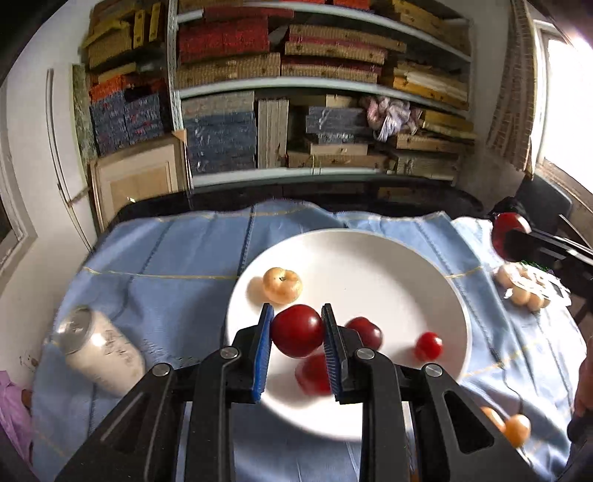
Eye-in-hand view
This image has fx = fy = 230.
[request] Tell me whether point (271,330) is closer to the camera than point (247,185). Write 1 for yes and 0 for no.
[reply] 1
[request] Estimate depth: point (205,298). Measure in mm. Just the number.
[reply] 268
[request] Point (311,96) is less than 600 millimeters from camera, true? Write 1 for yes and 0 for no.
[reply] 0
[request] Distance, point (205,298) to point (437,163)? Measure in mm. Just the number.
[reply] 1573
